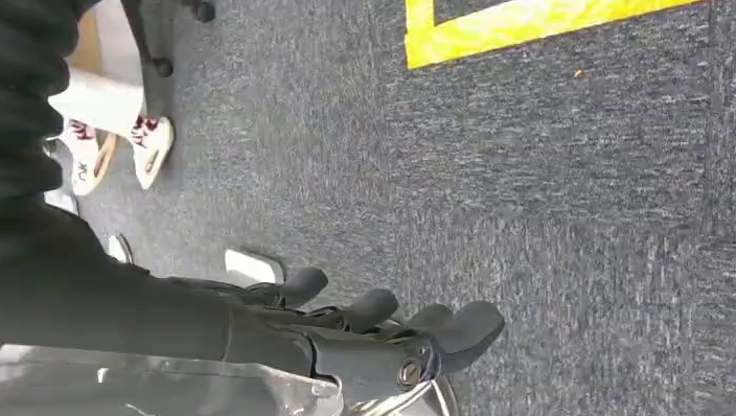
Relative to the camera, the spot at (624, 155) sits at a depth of 56.4 cm.
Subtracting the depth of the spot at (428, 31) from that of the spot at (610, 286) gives -14.3 cm.
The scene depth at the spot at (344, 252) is 100.3 cm.
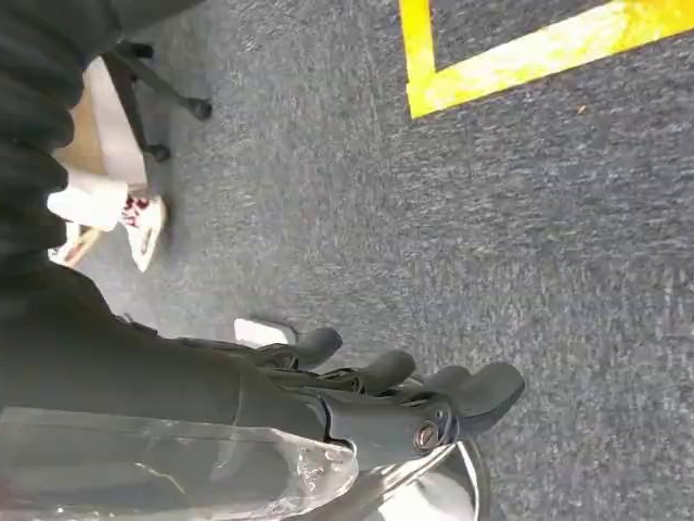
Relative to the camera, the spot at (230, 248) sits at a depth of 140.9 cm.
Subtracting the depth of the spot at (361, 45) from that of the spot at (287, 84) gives 19.4 cm.
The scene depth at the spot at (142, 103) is 173.8 cm.
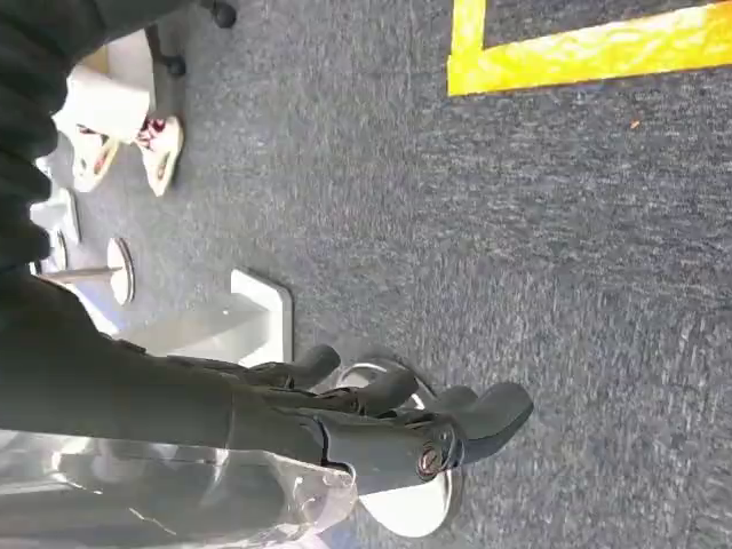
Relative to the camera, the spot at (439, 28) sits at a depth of 76.1 cm.
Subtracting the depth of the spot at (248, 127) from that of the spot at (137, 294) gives 101.9 cm.
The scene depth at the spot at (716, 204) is 51.4 cm.
